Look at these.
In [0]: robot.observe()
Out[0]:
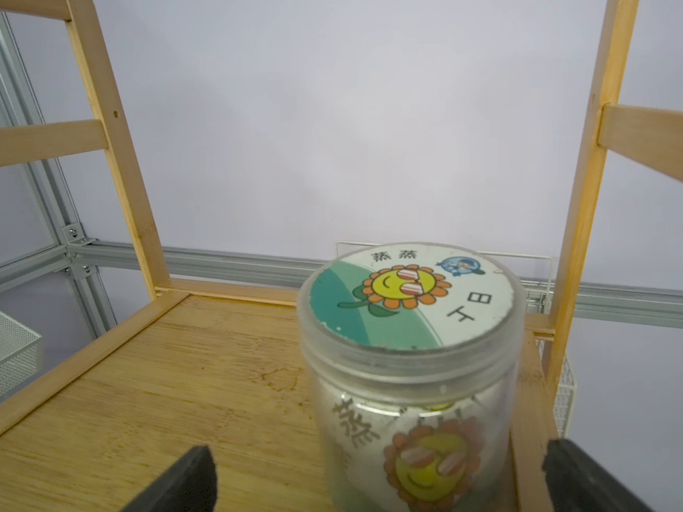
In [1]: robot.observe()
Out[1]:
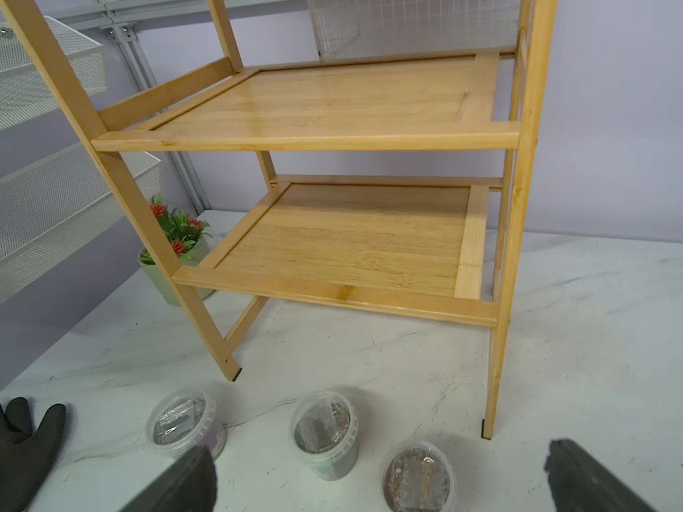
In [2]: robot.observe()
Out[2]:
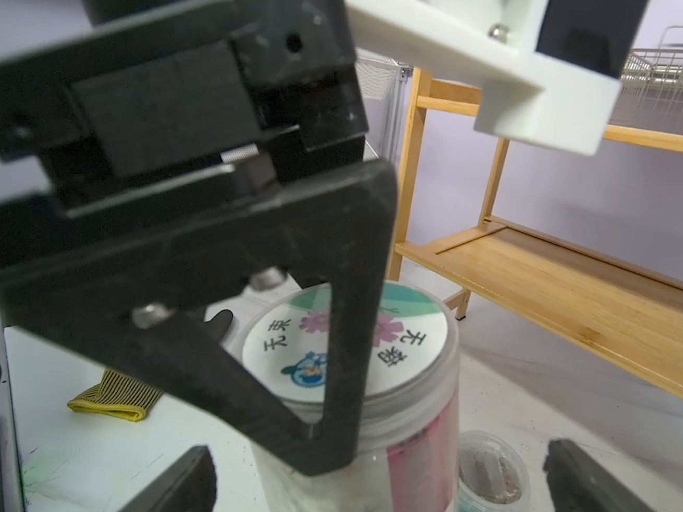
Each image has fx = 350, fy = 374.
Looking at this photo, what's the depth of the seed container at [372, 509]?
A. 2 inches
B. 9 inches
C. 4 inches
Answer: C.
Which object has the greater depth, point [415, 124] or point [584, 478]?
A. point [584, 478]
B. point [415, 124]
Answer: B.
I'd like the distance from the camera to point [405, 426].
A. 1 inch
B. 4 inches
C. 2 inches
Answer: B.
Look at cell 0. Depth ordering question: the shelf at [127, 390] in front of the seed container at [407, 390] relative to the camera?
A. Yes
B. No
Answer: B.
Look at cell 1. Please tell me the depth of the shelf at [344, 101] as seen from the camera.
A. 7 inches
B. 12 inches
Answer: B.
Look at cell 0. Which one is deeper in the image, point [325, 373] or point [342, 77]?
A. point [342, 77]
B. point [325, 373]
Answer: A.
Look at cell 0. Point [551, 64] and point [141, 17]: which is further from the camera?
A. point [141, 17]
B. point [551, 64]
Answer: A.
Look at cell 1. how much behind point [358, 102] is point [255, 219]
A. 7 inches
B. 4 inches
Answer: A.
